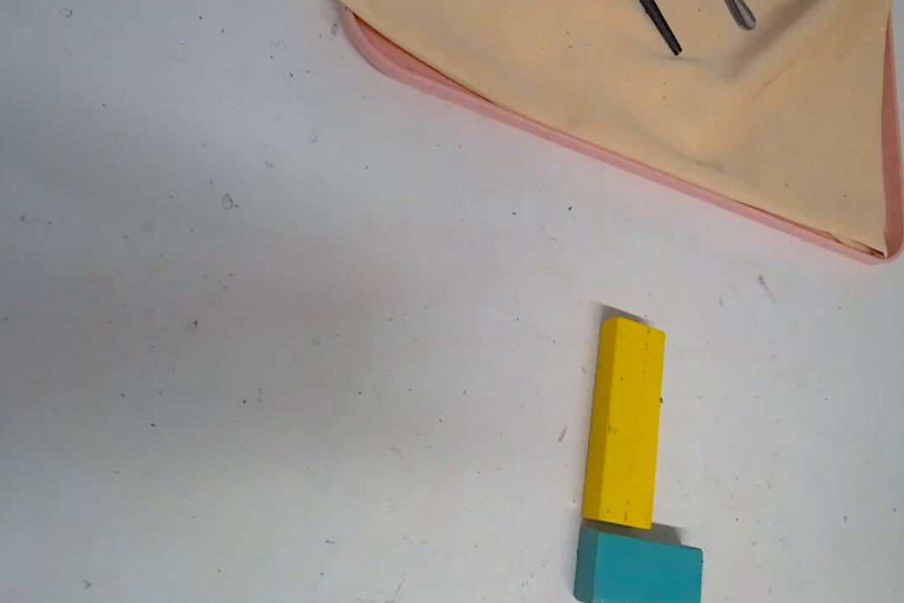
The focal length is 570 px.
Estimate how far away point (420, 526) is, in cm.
23.3
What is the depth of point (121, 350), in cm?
20.0
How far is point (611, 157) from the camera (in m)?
0.296
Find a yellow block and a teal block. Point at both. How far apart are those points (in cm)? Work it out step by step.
Yellow block: pixel (623, 440), depth ≈ 26.4 cm
Teal block: pixel (634, 571), depth ≈ 25.3 cm
Difference in the image plane ≈ 5.3 cm
Depth difference = 26.4 − 25.3 = 1.1 cm
Distance = √(difference in the image plane² + depth difference²) = √(5.3² + 1.1²) = 5.4 cm
